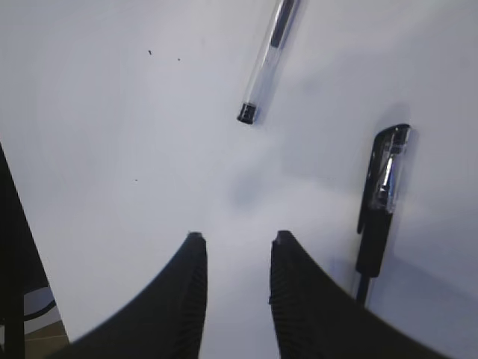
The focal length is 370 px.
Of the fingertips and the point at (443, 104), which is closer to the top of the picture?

The point at (443, 104)

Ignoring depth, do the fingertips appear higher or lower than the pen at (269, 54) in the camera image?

Lower

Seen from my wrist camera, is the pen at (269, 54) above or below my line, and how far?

Up: 49 mm

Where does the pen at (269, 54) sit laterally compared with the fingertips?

Right: 17 mm

